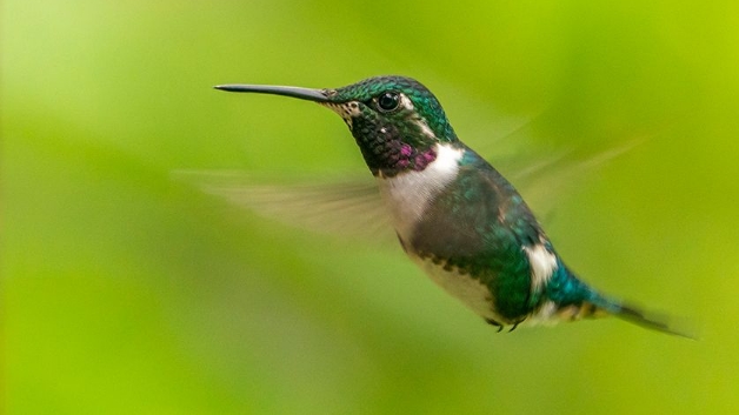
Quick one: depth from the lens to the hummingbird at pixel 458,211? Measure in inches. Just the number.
8.6
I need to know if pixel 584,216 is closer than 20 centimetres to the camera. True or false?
false
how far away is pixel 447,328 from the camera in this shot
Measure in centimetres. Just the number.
30.4
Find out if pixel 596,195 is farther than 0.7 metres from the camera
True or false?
false
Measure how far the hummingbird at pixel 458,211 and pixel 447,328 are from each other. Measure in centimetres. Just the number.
9.0
